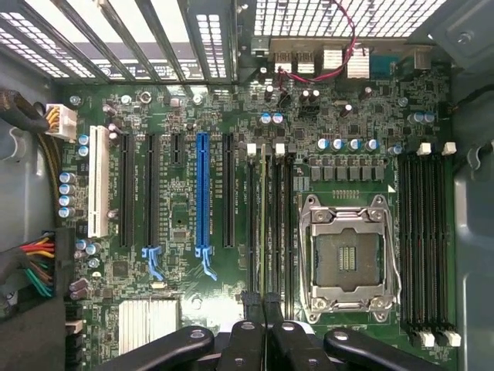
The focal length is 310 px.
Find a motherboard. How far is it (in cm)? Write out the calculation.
Position in the image: (297, 195)
Edges: (75, 228), (452, 216)
Size in pixels = √((452 - 75)² + (228 - 216)²) = 377 px
Real size ≈ 30.6 cm
Depth = focal length · real size / size in pixels = 310 · 30.6 / 377 = 25.2 cm
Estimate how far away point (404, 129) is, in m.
0.25
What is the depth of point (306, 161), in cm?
24.7
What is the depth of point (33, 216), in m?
0.22
